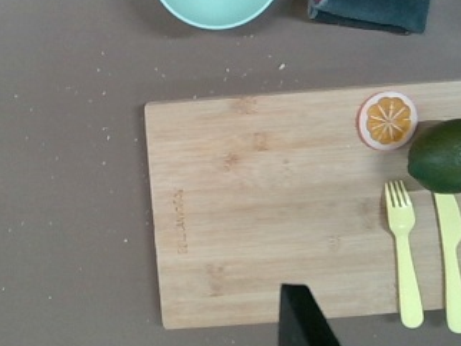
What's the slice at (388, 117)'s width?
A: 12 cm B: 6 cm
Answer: B: 6 cm
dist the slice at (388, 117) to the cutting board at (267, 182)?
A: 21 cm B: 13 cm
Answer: B: 13 cm
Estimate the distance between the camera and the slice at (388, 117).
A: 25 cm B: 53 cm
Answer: B: 53 cm
